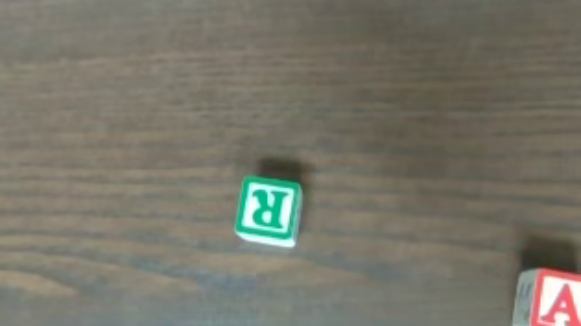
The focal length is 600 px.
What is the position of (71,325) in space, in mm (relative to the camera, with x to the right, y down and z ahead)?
(-122, 90, 323)

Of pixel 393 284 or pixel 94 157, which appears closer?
pixel 393 284

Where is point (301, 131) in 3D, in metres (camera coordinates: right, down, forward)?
(0.006, -0.017, 0.341)

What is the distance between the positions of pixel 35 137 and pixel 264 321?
174 mm

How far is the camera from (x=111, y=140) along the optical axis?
347 millimetres

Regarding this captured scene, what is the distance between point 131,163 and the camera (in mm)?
343

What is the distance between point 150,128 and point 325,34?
11.6 cm

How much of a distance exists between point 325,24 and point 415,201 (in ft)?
0.38

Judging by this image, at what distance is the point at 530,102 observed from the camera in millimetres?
337

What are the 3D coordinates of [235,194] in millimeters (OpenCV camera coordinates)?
(-31, 18, 335)

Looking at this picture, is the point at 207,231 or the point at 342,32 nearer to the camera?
the point at 207,231

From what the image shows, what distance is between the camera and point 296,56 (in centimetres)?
35.3

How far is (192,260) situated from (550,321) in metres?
0.18

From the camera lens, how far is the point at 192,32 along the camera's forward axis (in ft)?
1.18

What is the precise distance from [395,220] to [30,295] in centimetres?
20.9

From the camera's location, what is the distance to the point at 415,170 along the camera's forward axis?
0.33m

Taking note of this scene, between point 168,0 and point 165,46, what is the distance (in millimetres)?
30

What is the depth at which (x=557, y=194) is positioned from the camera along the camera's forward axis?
0.32 meters

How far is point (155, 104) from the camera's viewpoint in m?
0.35

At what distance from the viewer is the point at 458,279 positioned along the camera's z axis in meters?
0.32
